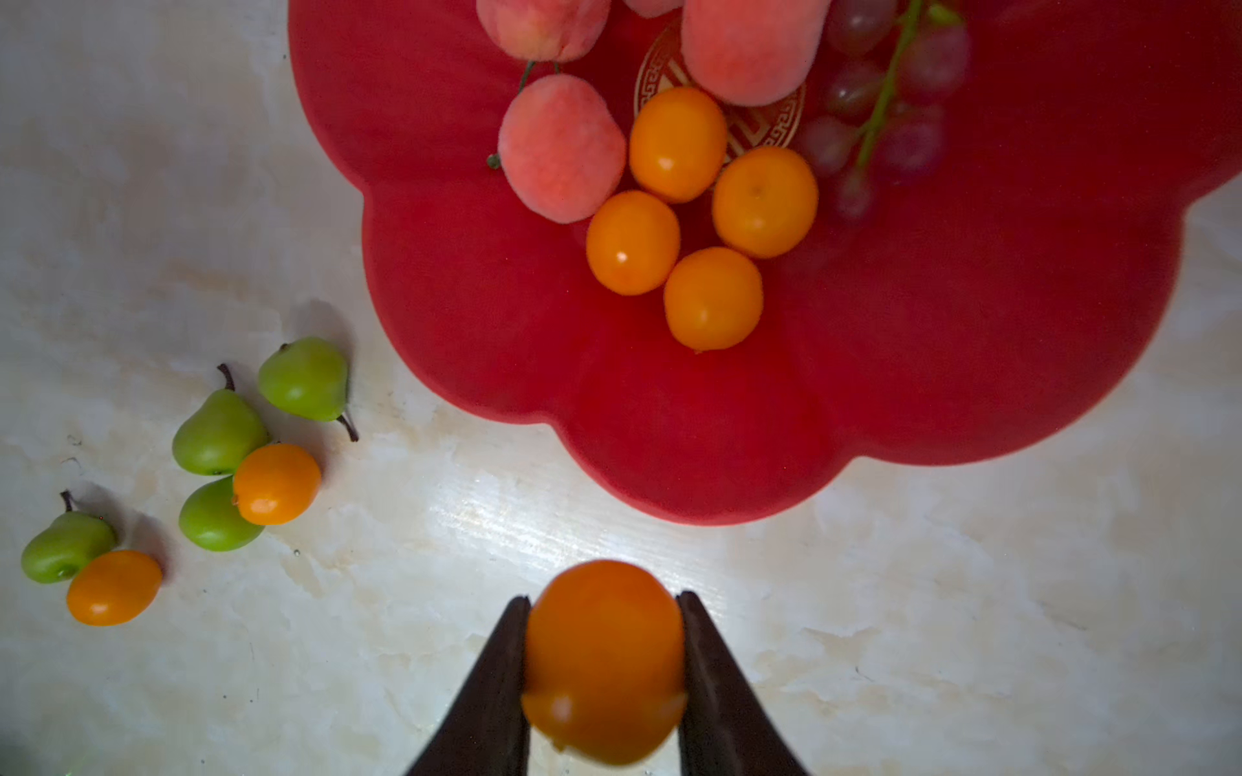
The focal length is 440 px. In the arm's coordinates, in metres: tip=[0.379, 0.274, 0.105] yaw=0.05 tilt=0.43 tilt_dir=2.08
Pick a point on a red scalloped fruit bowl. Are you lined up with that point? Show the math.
Red scalloped fruit bowl: pixel (942, 337)
Spot straight below the gripper: (602, 619)
Error right in the image ≈ 0.089 m
Error up in the image ≈ 0.056 m
Image right, in the arm's axes = (cos(yaw), sin(yaw)) = (cos(0.05), sin(0.05)) = (0.999, 0.050)
Image up, in the arm's axes = (-sin(yaw), cos(yaw)) = (-0.050, 0.999)
Move = error right × image right + error up × image up = 0.089 × (0.999, 0.050) + 0.056 × (-0.050, 0.999) = (0.086, 0.060) m
Goal = tip + move = (0.379, 0.274) + (0.086, 0.060) = (0.465, 0.334) m
Length of the move = √(0.086² + 0.060²) = 0.105 m
Lined up (within 0.02 m)? 0.105 ≥ 0.02, so no
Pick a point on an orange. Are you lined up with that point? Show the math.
Orange: pixel (276, 483)
Spot straight below the gripper: (602, 619)
Error right in the image ≈ -0.153 m
Error up in the image ≈ -0.002 m
Image right, in the arm's axes = (cos(yaw), sin(yaw)) = (cos(0.05), sin(0.05)) = (0.999, 0.050)
Image up, in the arm's axes = (-sin(yaw), cos(yaw)) = (-0.050, 0.999)
Move = error right × image right + error up × image up = -0.153 × (0.999, 0.050) + (-0.002) × (-0.050, 0.999) = (-0.153, -0.010) m
Goal = tip + move = (0.379, 0.274) + (-0.153, -0.010) = (0.226, 0.264) m
Length of the move = √((-0.153)² + (-0.010)²) = 0.153 m
Lined up (within 0.02 m)? 0.153 ≥ 0.02, so no
